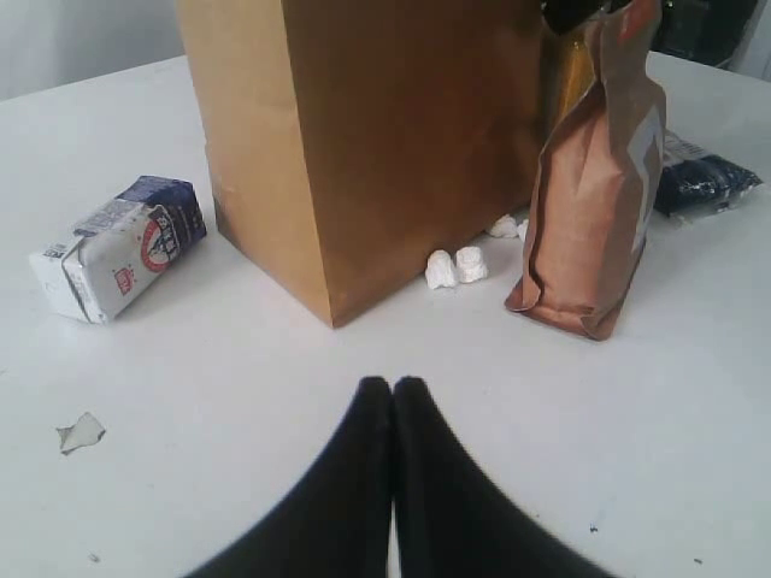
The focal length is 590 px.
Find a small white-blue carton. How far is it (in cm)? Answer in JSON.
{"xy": [122, 247], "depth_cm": 35.7}
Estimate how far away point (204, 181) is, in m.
0.514
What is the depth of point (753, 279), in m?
0.404
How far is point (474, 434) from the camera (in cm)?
30.2
